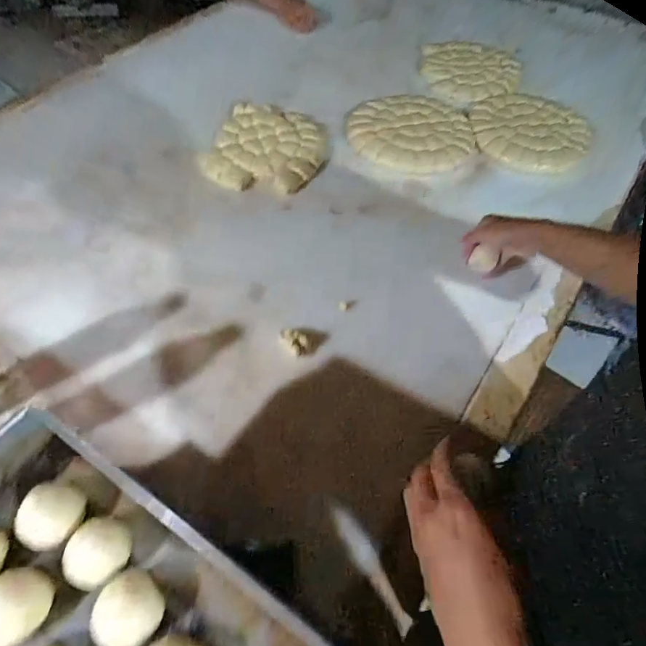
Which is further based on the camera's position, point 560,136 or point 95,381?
point 560,136

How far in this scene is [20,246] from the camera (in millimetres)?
724

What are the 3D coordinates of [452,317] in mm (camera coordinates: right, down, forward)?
(215, -10, 743)

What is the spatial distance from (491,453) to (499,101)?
796 mm

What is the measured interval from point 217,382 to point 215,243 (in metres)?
0.34

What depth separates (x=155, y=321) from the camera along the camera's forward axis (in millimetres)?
679

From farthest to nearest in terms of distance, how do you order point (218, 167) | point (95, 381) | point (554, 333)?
point (218, 167) > point (554, 333) > point (95, 381)

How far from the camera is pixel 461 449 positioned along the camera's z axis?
2.073 ft

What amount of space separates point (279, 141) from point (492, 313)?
0.53 metres

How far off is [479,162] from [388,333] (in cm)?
46.1

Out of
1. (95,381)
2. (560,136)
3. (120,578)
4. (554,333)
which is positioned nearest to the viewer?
(120,578)

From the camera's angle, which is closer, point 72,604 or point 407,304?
point 72,604

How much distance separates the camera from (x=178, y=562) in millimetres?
374

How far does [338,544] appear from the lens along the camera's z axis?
571 millimetres

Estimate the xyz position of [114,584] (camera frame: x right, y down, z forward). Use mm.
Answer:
(-162, 203, 348)

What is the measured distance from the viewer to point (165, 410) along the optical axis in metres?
0.60

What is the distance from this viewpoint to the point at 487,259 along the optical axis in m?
0.70

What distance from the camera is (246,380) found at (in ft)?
2.18

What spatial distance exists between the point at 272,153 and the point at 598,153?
0.67 metres

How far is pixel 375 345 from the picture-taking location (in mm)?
733

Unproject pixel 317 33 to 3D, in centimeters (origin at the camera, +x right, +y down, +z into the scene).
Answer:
(-1.4, -77.0, 119.7)

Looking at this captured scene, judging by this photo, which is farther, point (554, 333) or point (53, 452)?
point (554, 333)

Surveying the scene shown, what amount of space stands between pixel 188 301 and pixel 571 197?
74.8cm
